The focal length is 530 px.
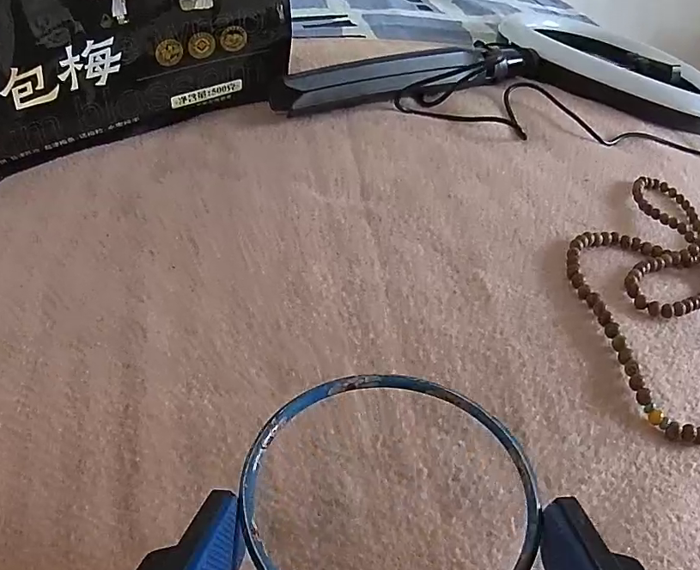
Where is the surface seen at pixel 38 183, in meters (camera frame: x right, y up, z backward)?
(-0.182, 0.065, -0.269)

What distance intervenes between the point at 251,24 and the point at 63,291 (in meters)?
0.194

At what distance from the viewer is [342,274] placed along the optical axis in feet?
0.712

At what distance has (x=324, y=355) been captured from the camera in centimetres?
18.6

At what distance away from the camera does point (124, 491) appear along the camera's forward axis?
14.4 cm

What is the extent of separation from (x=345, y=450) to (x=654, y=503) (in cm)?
10.7

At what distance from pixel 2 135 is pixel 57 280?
0.430ft

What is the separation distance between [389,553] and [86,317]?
14.7 cm

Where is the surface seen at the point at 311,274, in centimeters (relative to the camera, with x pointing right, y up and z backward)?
(-1.6, 0.4, -21.6)

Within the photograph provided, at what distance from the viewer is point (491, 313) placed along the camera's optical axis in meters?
0.205

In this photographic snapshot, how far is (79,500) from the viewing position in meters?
0.141

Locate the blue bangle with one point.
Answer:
[388,512]

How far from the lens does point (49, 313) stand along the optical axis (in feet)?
0.645

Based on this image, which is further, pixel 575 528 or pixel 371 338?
pixel 371 338

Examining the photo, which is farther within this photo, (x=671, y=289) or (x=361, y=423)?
(x=671, y=289)

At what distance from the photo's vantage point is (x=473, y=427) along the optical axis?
0.547 feet

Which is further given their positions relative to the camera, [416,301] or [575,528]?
[416,301]

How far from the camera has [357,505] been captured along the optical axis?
0.146 m
